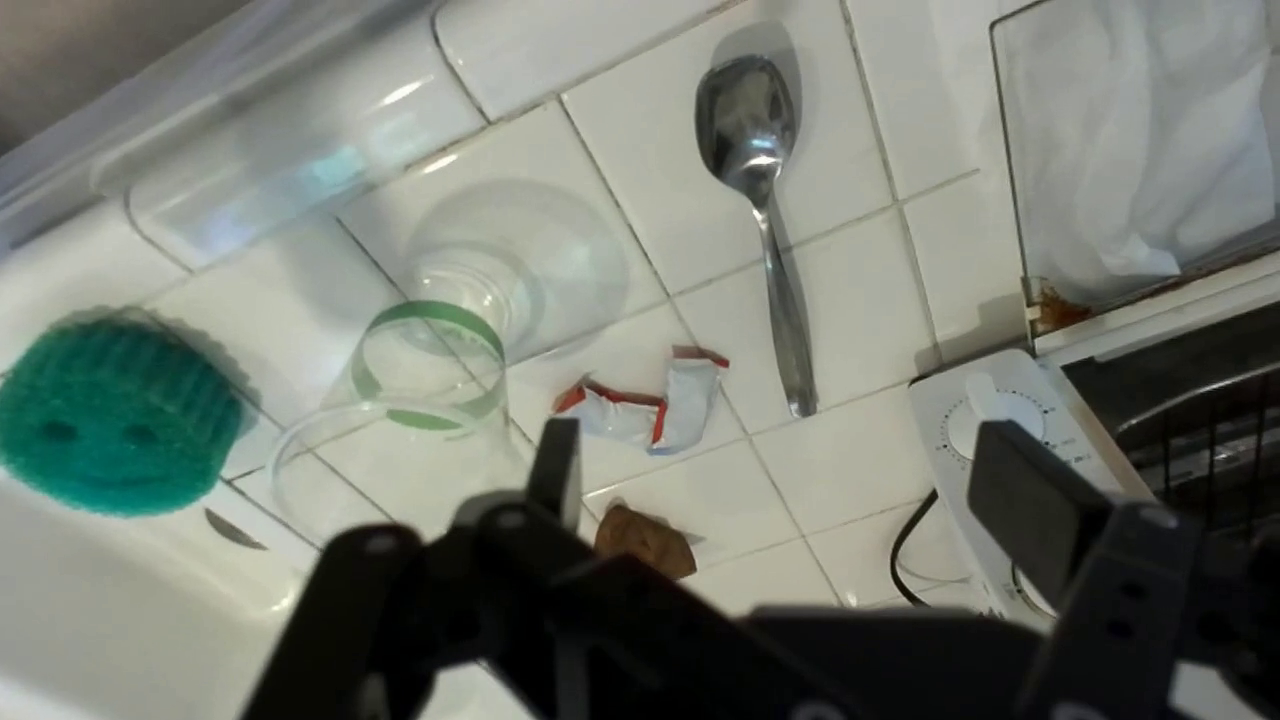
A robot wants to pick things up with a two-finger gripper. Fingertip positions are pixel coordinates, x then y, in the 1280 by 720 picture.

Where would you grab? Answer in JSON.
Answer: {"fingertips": [[739, 271], [804, 249]]}

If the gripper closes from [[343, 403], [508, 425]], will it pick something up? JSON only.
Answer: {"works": false, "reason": "slips"}

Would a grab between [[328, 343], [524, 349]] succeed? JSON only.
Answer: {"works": true}

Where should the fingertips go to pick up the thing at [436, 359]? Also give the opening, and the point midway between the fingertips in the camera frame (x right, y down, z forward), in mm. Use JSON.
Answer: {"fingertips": [[338, 312], [532, 362]], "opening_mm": 90, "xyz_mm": [-95, -11, 343]}

